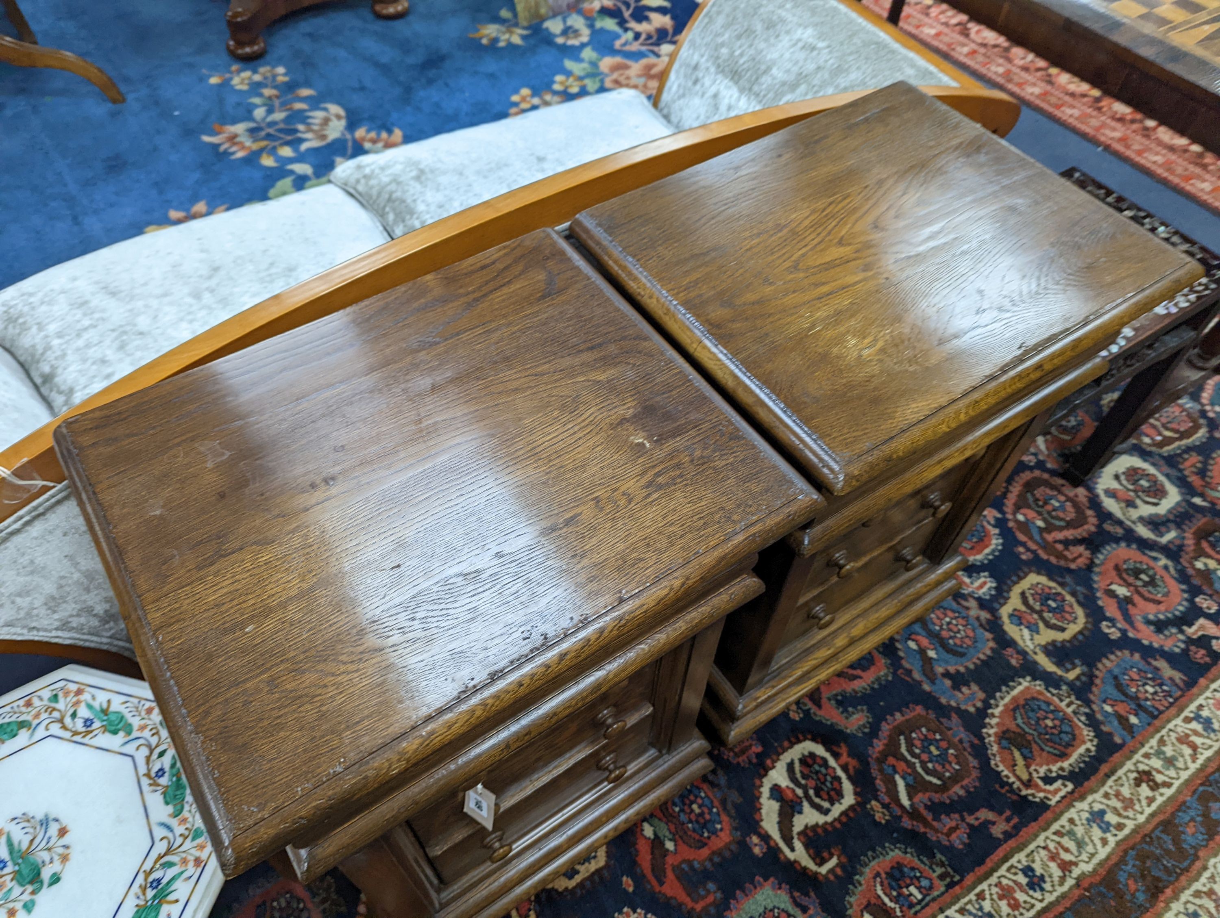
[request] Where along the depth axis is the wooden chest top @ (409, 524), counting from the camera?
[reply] 764 mm
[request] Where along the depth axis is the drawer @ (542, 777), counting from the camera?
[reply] 961 mm
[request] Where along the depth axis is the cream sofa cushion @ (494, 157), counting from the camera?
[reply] 1580 mm
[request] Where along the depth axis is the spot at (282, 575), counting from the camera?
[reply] 734 mm
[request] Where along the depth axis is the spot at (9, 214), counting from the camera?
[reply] 1951 mm
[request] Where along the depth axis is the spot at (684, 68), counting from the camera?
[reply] 1726 mm
